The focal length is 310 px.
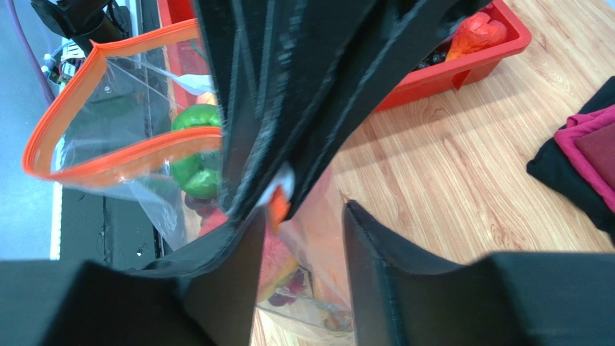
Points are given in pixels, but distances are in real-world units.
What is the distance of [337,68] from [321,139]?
19 millimetres

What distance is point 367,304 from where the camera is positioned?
94 mm

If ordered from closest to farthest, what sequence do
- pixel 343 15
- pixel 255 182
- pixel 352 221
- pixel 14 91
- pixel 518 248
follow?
pixel 343 15 → pixel 255 182 → pixel 352 221 → pixel 518 248 → pixel 14 91

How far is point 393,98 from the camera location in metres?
0.41

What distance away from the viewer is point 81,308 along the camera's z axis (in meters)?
0.04

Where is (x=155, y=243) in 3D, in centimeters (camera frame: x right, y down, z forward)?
(-18.3, 8.9, 38.2)

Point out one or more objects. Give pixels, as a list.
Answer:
- zipper [123,162]

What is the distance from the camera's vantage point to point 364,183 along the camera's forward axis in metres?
0.40

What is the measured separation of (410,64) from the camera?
73 mm

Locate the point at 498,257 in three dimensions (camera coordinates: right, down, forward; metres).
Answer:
(0.022, 0.010, 0.035)

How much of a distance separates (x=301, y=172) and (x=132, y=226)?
374mm

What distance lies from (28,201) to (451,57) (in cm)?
59.6

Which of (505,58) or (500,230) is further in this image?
(505,58)

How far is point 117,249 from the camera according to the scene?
14.90 inches

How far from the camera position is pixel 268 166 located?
0.280ft

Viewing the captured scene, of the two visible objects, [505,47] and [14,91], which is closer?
[505,47]

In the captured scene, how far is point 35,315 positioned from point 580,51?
63.8cm

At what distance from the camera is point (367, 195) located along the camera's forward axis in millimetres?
390
